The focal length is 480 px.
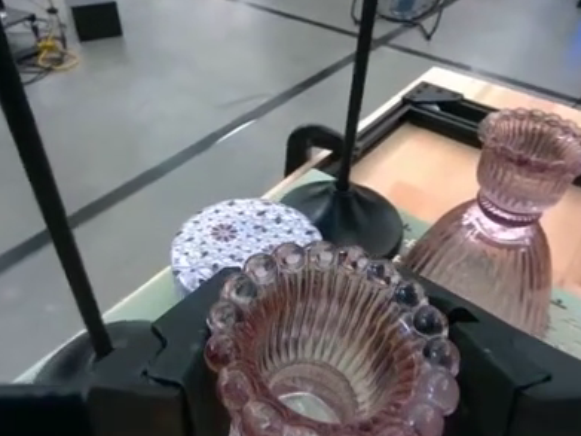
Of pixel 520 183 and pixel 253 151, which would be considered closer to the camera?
pixel 520 183

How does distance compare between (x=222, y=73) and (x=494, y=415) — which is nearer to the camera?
(x=494, y=415)

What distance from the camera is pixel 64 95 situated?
2.25 meters

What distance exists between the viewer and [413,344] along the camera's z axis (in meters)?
0.08

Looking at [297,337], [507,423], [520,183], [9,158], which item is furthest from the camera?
[9,158]

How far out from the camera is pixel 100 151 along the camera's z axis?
192.2 centimetres

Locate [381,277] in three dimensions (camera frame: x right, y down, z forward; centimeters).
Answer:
(1.6, 1.0, 8.4)

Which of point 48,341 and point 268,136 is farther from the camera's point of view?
point 268,136

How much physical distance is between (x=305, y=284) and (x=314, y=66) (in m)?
2.48

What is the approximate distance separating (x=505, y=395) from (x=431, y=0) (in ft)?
11.62

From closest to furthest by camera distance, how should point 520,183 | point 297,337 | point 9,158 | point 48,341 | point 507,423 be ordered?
point 507,423
point 297,337
point 520,183
point 48,341
point 9,158

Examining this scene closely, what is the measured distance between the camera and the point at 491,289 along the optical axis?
21.5 centimetres

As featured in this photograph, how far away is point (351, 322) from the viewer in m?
0.09

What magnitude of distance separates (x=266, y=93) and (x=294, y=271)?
87.93 inches

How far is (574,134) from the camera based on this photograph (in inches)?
7.63

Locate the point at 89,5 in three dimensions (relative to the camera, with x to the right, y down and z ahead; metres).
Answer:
(-1.132, -1.197, 2.624)

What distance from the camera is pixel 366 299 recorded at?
0.275ft

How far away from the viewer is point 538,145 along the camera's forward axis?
0.635 feet

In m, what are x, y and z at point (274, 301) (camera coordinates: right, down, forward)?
(-0.003, 0.014, 0.083)

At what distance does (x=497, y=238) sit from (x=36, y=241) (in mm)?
1635

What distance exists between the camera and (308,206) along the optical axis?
24.3 cm

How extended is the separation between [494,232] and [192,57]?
8.345 ft

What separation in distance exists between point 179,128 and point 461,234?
75.82 inches
